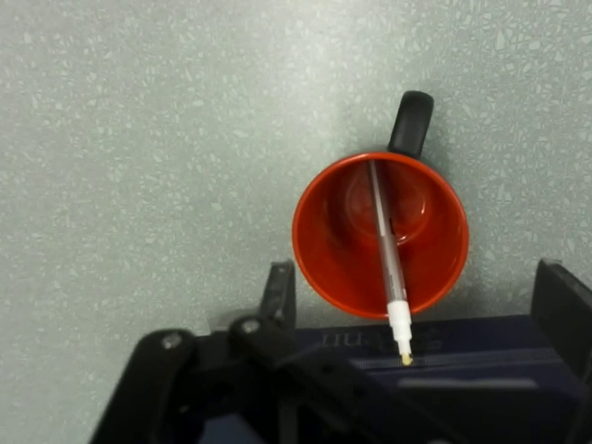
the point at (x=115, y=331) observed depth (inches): 15
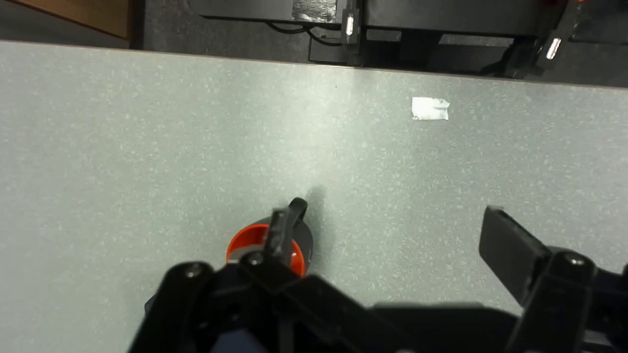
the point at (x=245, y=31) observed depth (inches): 48
